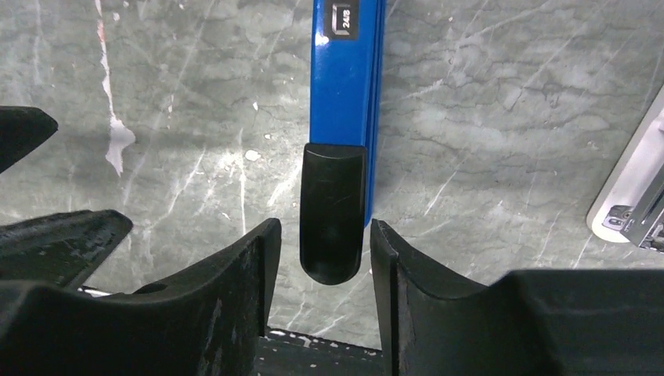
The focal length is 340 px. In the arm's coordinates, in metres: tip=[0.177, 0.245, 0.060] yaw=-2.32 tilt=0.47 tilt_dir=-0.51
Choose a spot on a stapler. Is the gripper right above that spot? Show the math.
Stapler: pixel (348, 78)
Going straight down, the gripper lands at: (325, 229)
Gap right in the image ≈ 0.009 m
Gap up in the image ≈ 0.063 m
Image right, in the arm's axes = (cos(yaw), sin(yaw)) = (cos(-2.32), sin(-2.32)) = (-0.681, -0.732)
Image up, in the arm's axes = (-sin(yaw), cos(yaw)) = (0.732, -0.681)
Move = gap right × image right + gap up × image up = 0.009 × (-0.681, -0.732) + 0.063 × (0.732, -0.681) = (0.040, -0.049) m
Target = tip + move = (0.177, 0.245) + (0.040, -0.049) = (0.217, 0.196) m
Distance to move = √(0.040² + (-0.049)²) = 0.063 m
Lined up (within 0.02 m)? 0.063 ≥ 0.02, so no
